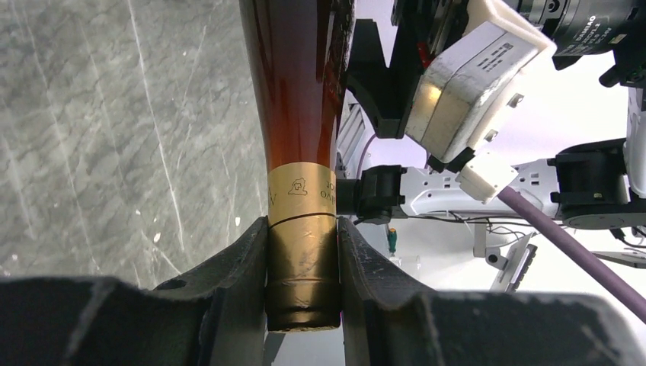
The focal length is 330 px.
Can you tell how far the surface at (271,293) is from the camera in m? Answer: I'd say 0.114 m.
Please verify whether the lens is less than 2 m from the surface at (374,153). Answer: Yep.
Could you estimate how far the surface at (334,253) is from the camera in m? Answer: About 0.124 m from the camera.
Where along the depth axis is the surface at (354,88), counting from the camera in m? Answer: The depth is 0.223 m.
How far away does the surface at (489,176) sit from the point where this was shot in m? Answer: Estimated at 0.142 m.
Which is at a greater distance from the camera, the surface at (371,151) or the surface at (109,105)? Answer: My answer is the surface at (371,151).
